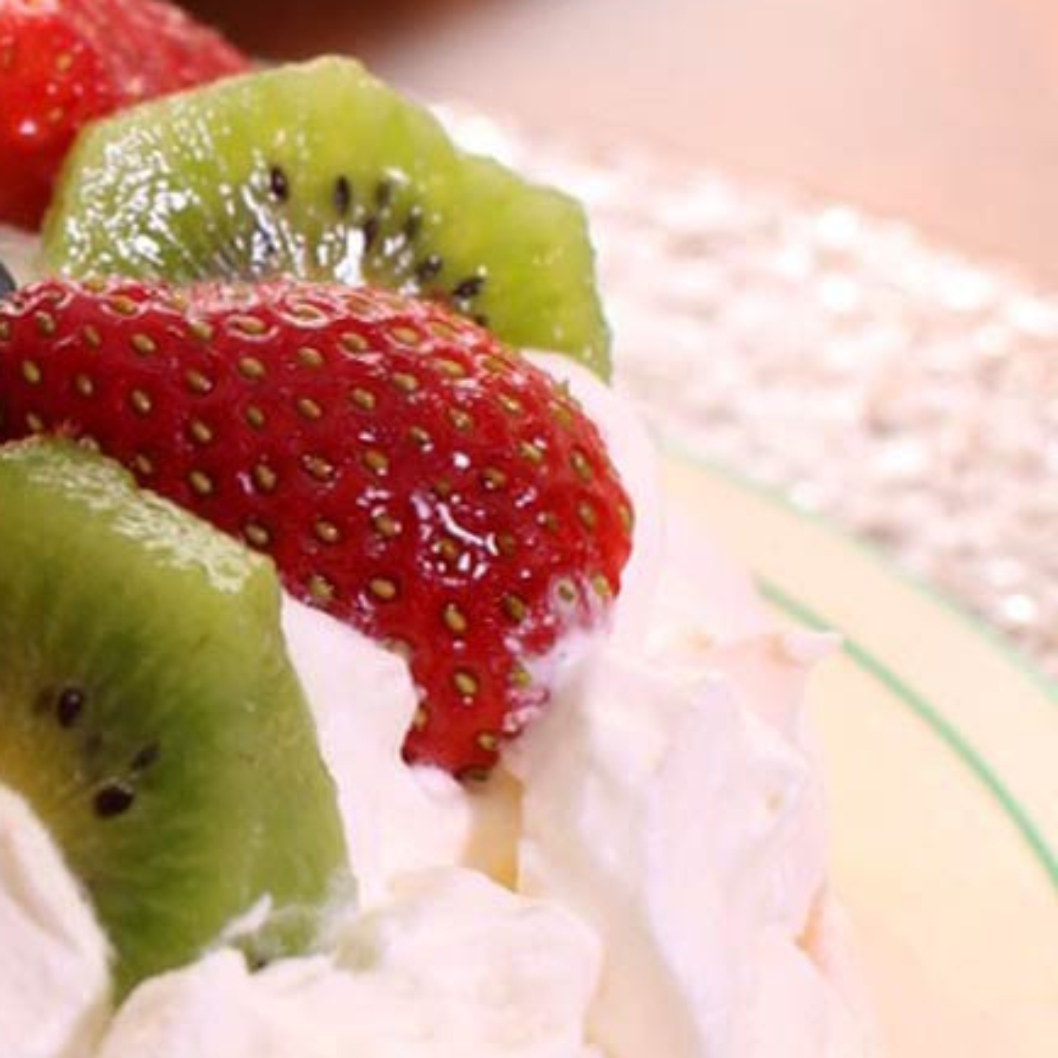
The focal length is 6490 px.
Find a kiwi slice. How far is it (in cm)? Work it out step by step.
Pixel: (330, 203)
Edge pixels: (76, 157), (591, 254)
Apparent size = sqrt((591 - 76)^2 + (254 - 157)^2) = 524 px
True size ≈ 3.0 cm
Distance = focal length * true size / apparent size = 6490 * 3.0 / 524 = 37.2 cm
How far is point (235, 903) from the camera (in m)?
0.328
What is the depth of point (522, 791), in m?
0.344
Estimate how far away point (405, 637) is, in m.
0.342
